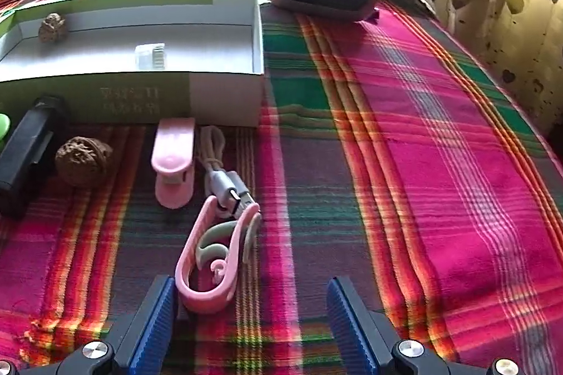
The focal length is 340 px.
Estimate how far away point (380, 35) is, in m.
0.303
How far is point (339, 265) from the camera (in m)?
0.142
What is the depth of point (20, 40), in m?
0.264
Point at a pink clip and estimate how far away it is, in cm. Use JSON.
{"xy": [172, 151], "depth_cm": 14.6}
